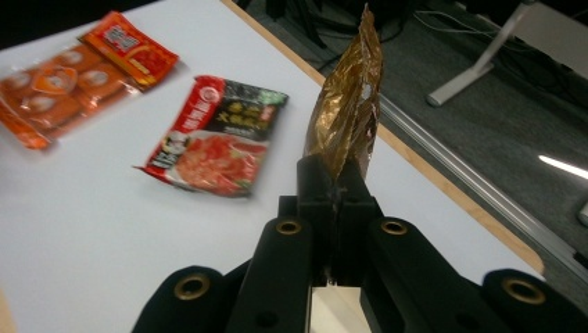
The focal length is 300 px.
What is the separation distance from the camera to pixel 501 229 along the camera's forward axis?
42.7 cm

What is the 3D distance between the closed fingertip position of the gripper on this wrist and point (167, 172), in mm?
310

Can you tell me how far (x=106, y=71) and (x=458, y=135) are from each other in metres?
1.365

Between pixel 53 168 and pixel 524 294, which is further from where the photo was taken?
pixel 53 168

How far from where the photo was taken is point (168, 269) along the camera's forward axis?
13.76 inches

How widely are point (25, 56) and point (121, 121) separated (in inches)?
8.71

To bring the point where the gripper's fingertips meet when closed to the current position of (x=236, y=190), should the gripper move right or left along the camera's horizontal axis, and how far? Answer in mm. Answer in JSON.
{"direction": "left", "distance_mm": 79}

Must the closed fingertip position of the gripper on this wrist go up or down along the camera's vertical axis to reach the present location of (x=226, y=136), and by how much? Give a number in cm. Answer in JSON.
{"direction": "up", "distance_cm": 4.8}

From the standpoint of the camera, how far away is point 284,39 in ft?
5.150

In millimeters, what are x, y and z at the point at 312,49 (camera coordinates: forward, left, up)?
(1546, -100, 599)

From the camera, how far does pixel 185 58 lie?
0.534 metres

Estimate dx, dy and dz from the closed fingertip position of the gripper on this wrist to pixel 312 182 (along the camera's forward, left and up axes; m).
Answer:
(-0.025, 0.003, 0.002)

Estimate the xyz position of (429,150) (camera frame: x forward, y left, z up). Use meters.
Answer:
(1.300, -0.587, 0.067)

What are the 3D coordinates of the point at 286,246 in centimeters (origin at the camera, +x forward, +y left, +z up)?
(6.6, 0.1, -1.7)

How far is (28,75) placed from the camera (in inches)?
17.69

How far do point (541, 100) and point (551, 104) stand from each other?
0.156ft

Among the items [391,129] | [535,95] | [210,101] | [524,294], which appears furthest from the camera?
[535,95]

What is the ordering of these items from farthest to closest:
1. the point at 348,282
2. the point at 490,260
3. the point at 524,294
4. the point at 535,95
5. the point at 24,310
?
the point at 535,95 → the point at 490,260 → the point at 24,310 → the point at 348,282 → the point at 524,294

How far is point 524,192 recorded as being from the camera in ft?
4.051

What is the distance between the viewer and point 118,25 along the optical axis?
546 millimetres

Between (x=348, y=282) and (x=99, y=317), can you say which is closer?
(x=348, y=282)

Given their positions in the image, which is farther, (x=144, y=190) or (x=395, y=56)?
(x=395, y=56)

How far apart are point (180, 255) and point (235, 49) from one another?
38.2 centimetres

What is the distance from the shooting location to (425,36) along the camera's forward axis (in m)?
1.708

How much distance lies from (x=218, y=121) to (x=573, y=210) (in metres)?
1.475

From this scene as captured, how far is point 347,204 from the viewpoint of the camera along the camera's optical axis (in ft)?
0.251

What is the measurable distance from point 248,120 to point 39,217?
0.290m
